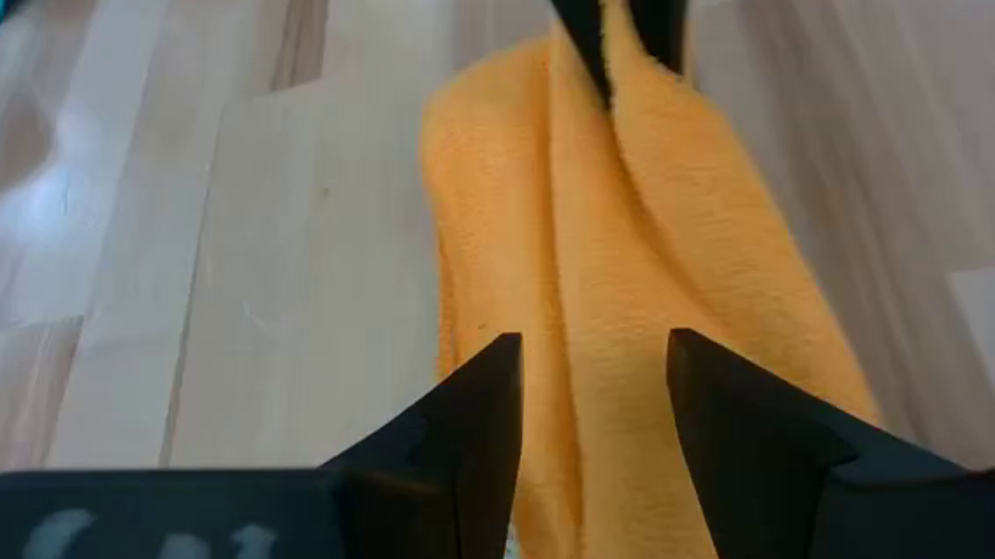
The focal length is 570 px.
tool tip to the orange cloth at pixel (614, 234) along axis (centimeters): 3.0
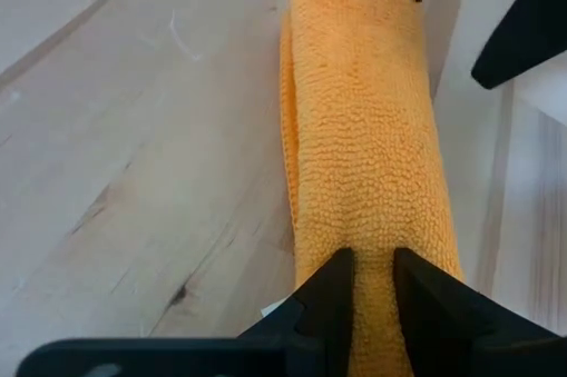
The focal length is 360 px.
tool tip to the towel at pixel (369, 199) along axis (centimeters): 0.6
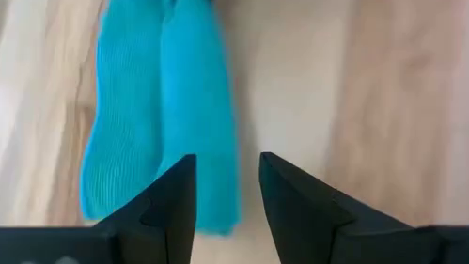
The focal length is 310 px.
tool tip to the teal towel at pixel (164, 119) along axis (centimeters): 3.9
